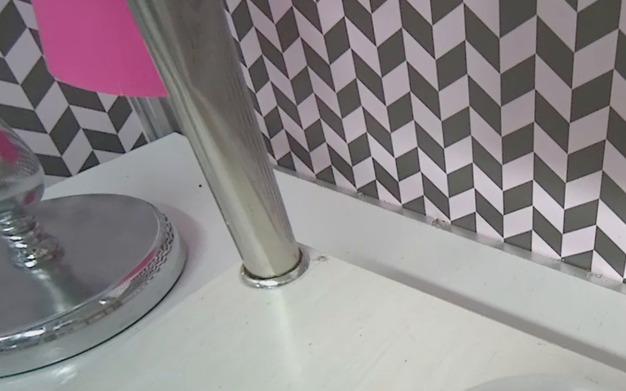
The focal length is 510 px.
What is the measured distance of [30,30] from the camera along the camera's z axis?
55.3 centimetres

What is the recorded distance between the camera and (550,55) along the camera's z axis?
0.941 feet

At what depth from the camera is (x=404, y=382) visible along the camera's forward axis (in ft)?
0.635

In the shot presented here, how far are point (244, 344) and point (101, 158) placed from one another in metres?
0.415

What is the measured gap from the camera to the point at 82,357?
1.140 ft

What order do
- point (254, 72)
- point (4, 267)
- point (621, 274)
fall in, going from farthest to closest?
point (254, 72), point (4, 267), point (621, 274)

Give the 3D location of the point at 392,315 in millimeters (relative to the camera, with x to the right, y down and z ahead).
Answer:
(34, 49, 226)

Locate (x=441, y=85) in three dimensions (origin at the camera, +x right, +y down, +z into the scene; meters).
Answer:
(0.087, -0.071, 0.355)

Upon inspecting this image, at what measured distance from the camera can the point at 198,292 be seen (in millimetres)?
266

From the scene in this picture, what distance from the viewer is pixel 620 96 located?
263 millimetres

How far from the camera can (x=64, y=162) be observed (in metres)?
0.595

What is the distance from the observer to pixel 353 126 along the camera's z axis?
0.437 meters

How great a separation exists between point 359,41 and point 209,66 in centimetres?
18.7

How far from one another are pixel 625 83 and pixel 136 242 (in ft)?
1.089

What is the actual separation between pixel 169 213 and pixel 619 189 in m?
0.342

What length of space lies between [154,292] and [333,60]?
0.638 ft

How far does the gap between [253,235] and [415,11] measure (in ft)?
0.597

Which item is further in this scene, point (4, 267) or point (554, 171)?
point (4, 267)

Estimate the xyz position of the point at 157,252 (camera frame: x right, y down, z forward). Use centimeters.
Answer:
(-9.5, 3.9, 40.5)

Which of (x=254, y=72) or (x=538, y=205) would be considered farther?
(x=254, y=72)

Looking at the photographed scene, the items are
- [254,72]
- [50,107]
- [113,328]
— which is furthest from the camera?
[50,107]

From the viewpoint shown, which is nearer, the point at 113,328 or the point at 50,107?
the point at 113,328

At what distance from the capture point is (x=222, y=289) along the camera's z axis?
0.875 feet
